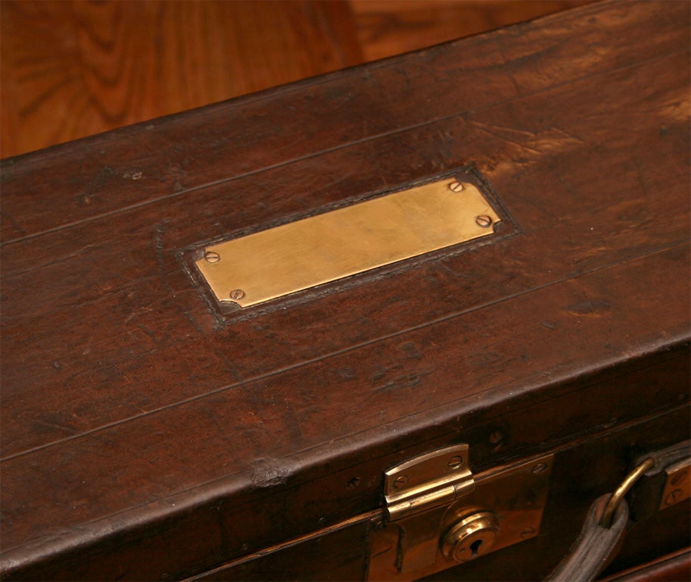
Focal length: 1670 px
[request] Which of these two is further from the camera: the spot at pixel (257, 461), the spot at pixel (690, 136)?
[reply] The spot at pixel (690, 136).
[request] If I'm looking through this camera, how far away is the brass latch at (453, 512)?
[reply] ~51.6 cm.
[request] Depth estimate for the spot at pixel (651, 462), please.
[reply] ~52.8 cm.
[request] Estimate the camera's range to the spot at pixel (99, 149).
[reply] ~55.3 cm.
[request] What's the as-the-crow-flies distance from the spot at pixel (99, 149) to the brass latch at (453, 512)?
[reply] ~16.7 cm.
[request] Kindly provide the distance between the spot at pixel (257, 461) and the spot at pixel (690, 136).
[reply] ~18.8 cm.
